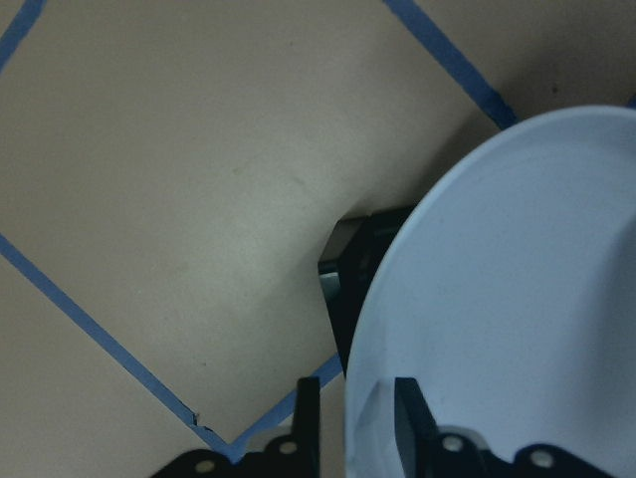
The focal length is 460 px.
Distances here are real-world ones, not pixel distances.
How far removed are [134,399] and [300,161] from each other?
0.169 m

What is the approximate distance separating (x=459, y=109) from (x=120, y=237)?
0.594 ft

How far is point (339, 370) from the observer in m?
0.247

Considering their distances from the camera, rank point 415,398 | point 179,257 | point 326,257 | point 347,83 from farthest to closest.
point 179,257 → point 347,83 → point 326,257 → point 415,398

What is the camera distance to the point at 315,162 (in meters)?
0.222

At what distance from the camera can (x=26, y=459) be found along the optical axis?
0.947ft

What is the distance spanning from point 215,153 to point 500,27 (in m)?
0.141

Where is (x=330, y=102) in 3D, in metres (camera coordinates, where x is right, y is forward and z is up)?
(0.006, 0.214, 0.063)

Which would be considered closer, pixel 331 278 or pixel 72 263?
pixel 331 278

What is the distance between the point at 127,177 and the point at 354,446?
0.550 ft

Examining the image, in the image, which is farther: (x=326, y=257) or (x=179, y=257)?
(x=179, y=257)

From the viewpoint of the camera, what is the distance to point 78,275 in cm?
25.3

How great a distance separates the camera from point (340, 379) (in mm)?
248

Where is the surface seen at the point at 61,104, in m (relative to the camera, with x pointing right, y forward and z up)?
(-0.128, 0.231, 0.067)

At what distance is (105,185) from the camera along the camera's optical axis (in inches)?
9.39

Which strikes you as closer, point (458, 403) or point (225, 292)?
point (458, 403)

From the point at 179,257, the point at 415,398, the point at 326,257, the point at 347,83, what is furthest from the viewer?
the point at 179,257

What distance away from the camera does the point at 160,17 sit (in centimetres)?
21.5

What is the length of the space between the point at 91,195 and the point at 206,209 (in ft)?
0.204

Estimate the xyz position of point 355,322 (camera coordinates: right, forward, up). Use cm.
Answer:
(1.3, 16.0, -2.9)

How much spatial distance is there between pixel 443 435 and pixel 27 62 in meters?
0.249

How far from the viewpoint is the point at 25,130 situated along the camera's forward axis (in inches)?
9.32

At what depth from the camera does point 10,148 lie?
240 mm
